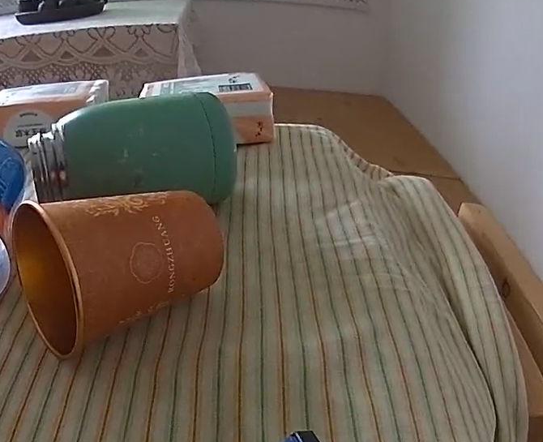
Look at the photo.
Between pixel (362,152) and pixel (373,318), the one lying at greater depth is pixel (362,152).
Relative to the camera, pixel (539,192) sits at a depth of 95 cm.
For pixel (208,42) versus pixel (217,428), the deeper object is pixel (208,42).
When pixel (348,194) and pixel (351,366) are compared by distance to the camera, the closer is pixel (351,366).
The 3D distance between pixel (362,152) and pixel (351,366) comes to 115 cm.
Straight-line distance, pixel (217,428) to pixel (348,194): 23 cm.
